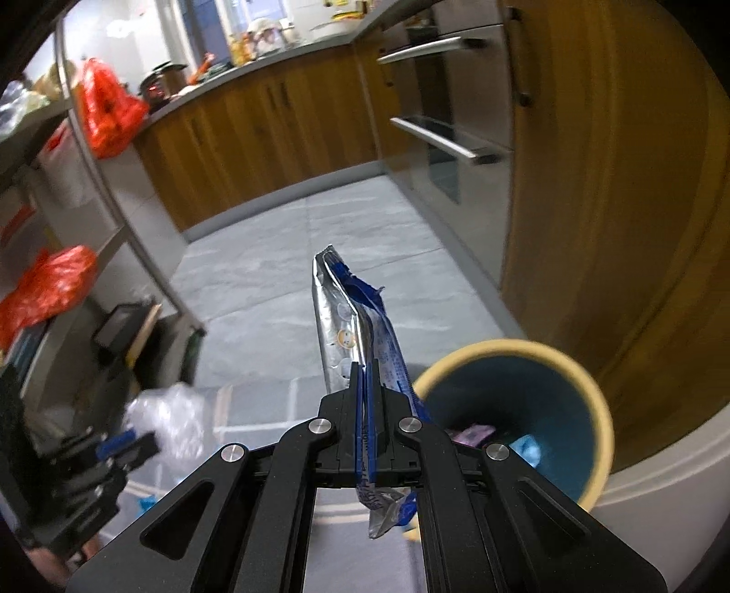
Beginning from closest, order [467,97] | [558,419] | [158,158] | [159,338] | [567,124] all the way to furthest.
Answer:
[567,124], [558,419], [467,97], [159,338], [158,158]

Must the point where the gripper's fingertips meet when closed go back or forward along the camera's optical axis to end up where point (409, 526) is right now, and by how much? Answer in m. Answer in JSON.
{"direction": "forward", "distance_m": 0.075}

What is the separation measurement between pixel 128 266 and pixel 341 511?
1.236 metres

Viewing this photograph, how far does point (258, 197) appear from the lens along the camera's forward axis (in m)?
1.347

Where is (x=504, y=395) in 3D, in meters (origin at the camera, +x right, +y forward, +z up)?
(0.207, 0.364, -0.137)

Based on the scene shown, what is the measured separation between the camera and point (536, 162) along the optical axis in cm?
30.4

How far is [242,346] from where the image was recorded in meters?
0.775

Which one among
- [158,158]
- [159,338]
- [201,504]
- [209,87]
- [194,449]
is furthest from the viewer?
[158,158]

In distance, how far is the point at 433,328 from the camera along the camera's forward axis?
2.241 feet

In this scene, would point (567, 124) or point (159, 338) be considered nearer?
point (567, 124)

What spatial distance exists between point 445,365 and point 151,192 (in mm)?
1620

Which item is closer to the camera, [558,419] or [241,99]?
[558,419]

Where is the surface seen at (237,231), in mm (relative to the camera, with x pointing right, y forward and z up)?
(-679, 1350, 381)

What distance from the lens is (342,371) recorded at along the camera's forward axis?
128 mm

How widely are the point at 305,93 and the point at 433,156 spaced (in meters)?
0.815

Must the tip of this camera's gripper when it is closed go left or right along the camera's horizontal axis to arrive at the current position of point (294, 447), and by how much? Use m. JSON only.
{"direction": "left", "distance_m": 0.021}

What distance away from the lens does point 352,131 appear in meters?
1.205

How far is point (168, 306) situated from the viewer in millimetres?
989

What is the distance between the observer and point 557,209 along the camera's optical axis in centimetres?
30.0

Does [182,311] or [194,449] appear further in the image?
[182,311]

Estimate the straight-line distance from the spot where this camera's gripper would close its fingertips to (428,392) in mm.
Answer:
201

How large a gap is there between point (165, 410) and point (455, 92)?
807 millimetres

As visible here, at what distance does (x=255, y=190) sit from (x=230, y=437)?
1312mm

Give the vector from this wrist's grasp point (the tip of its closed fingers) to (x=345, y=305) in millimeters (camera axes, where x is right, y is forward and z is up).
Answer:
(-11, 9, 35)

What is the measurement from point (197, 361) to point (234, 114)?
1.107m

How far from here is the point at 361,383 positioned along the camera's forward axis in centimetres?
10.5

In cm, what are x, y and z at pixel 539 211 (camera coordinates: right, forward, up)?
(25.9, 34.4, 13.6)
